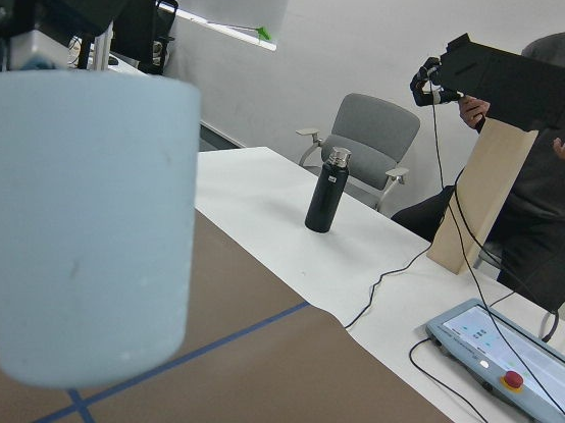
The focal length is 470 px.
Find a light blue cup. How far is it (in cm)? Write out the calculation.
Position in the image: (76, 160)
Edges: (71, 71), (71, 386)
Size in the image = 386 - 71 = 315 px
Actual size ≈ 11.6 cm
Depth = focal length · actual size / size in the image = 470 · 11.6 / 315 = 17.3 cm
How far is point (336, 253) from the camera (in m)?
1.179
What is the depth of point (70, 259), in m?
0.168
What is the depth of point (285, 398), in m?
0.602
